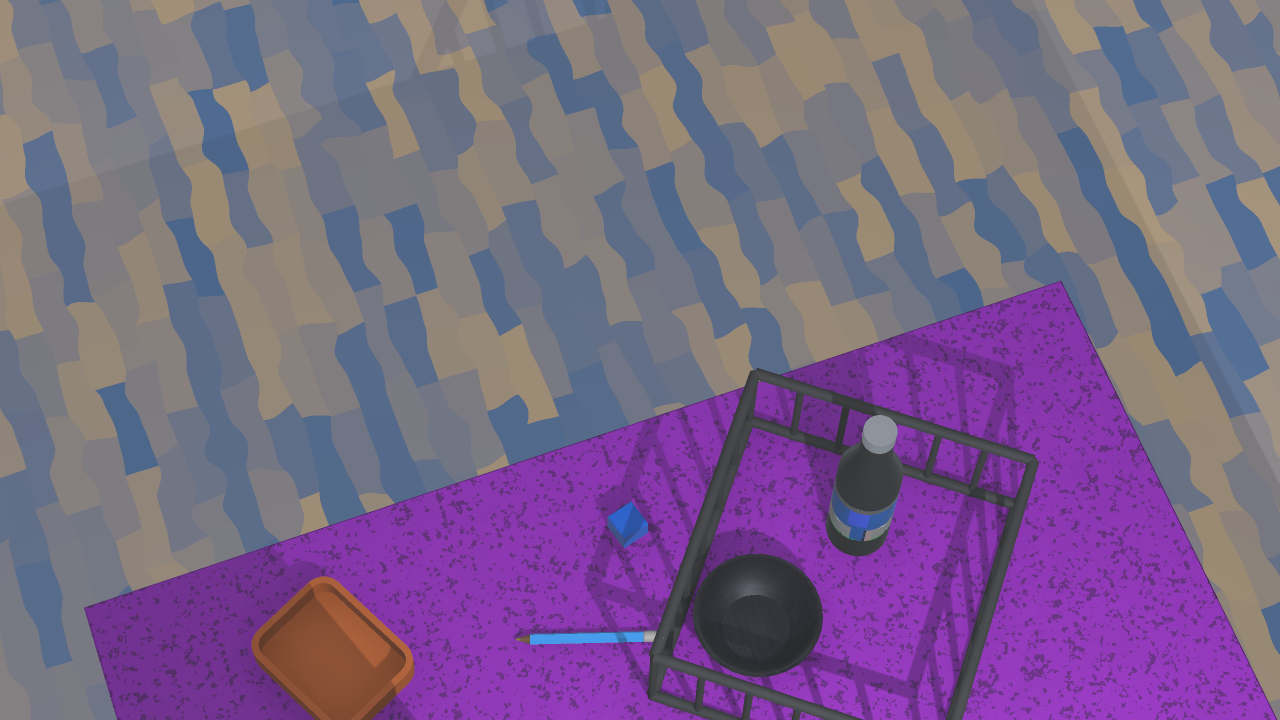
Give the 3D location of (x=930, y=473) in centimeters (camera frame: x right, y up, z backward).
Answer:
(27.9, -10.9, -247.8)

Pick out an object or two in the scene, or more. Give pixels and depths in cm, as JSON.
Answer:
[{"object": "bottle", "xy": [866, 490], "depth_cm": 233.0}, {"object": "tray", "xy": [333, 654], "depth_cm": 241.3}]

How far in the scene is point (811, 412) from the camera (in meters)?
2.528

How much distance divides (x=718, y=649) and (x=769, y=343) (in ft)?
3.268

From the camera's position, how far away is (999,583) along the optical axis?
2326 mm

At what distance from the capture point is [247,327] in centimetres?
335.7

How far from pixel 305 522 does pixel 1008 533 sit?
3.846ft

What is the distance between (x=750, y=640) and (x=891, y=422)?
0.929 feet

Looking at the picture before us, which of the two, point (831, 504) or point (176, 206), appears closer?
point (831, 504)

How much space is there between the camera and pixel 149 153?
3465mm

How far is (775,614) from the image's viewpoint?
95.86 inches

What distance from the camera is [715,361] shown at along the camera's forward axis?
10.973 ft

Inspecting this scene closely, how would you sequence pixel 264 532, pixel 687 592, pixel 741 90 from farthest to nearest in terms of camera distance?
pixel 741 90 > pixel 264 532 > pixel 687 592

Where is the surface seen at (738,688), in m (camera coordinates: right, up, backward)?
(0.087, -0.291, -2.283)

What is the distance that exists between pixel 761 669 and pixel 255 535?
1027 millimetres

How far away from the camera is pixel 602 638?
241.6 centimetres

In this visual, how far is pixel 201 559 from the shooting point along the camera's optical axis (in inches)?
126.74
